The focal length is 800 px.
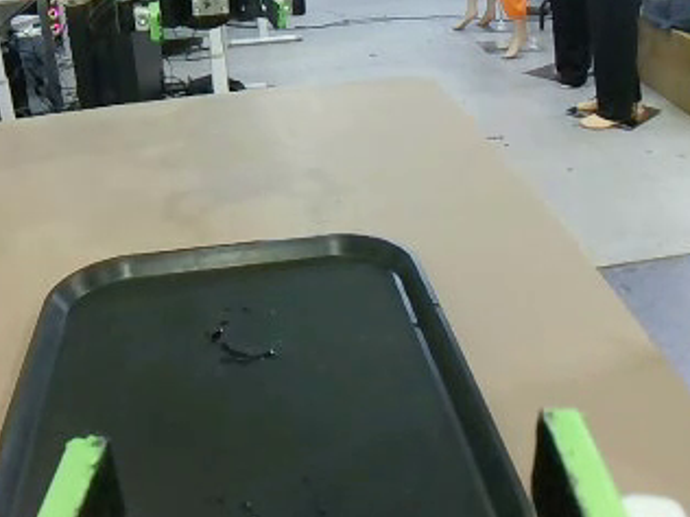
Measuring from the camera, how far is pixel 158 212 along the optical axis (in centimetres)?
66.7

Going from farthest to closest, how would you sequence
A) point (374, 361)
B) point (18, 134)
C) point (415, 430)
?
point (18, 134) > point (374, 361) > point (415, 430)

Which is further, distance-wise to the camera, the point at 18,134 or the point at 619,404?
the point at 18,134

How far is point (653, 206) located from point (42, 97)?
270.4cm

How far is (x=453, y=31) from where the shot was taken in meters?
4.652

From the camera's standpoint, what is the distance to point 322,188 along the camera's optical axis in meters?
0.689

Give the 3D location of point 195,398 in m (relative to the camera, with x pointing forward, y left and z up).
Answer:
(0.438, 0.083, -0.079)

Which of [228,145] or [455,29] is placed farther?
[455,29]

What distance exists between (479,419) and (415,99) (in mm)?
568

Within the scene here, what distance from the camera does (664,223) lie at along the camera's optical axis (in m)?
2.448

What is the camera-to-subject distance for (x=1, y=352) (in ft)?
1.589

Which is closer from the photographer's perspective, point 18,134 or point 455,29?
point 18,134

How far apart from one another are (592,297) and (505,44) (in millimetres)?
4069

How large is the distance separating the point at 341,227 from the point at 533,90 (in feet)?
10.563

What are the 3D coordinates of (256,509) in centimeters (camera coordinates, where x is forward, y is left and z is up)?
(36.2, 3.9, -11.9)

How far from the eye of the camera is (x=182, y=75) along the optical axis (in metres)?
3.768

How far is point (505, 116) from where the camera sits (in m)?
3.353

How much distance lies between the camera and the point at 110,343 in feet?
1.600

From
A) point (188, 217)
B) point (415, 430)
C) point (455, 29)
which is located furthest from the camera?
point (455, 29)

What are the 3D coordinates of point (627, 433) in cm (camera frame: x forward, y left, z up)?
(38.7, -14.6, -9.1)

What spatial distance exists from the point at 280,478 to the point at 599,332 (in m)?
0.212

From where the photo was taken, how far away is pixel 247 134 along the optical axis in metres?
0.819

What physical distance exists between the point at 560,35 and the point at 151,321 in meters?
3.463
